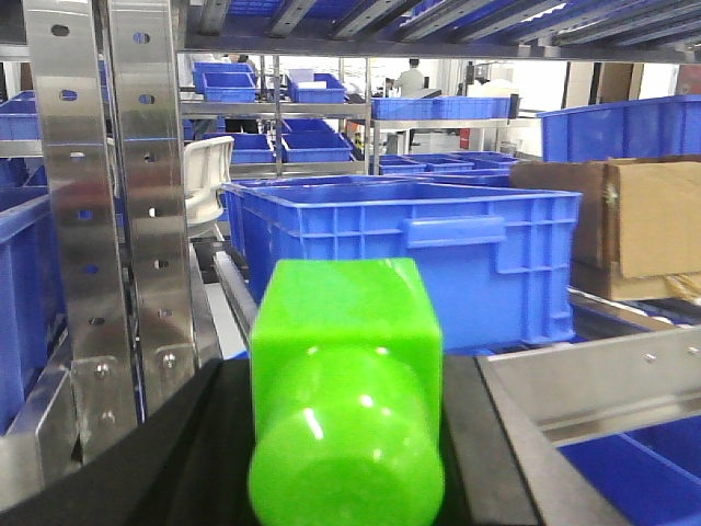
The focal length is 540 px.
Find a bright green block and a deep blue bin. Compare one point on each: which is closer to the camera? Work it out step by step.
Bright green block: at (346, 351), depth ≈ 8.3 cm
Deep blue bin: at (487, 247), depth ≈ 54.4 cm
Depths: 8.3 < 54.4
Answer: bright green block
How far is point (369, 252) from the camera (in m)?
0.506
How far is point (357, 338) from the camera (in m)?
0.083
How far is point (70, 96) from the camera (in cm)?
42.4
